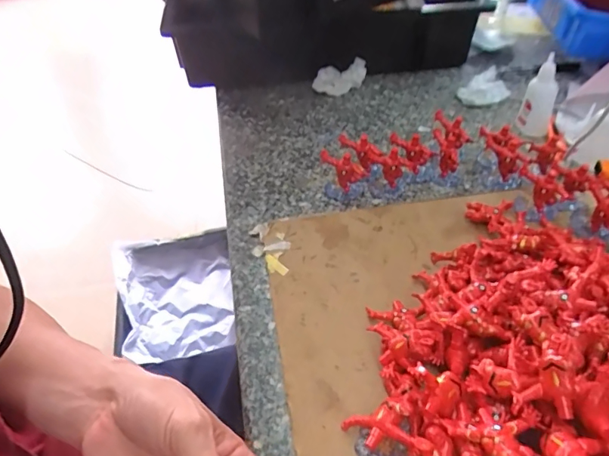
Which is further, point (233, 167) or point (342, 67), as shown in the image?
point (342, 67)

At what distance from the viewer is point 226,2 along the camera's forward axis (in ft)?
1.90

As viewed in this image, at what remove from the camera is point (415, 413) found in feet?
0.93

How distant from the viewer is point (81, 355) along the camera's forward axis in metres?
0.29

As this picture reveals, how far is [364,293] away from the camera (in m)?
0.37

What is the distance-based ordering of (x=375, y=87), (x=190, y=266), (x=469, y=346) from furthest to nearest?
(x=190, y=266), (x=375, y=87), (x=469, y=346)

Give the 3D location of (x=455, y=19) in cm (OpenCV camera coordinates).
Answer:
(17.9, -24.7, 54.2)

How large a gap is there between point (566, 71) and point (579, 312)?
1.659ft

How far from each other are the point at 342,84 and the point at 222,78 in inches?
6.62

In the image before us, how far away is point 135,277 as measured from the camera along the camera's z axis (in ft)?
3.77

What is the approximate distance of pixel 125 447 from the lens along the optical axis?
24.1 centimetres

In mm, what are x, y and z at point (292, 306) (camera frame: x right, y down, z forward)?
(-9, 62, 364)

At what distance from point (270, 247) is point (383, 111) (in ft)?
0.93

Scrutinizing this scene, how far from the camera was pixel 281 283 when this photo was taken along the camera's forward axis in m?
0.38

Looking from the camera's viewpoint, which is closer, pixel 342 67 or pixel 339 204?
pixel 339 204

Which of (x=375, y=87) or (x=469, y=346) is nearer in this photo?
(x=469, y=346)

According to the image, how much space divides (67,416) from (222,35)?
51.8 cm

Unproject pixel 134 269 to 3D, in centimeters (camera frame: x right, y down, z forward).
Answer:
(-42.6, 10.5, 115.5)

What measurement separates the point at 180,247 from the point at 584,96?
94.9 cm

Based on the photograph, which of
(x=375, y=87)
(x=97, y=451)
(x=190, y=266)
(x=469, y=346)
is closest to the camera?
(x=97, y=451)

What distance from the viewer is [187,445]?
224 mm

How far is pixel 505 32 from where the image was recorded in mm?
785

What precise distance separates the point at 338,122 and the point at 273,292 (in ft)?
0.93
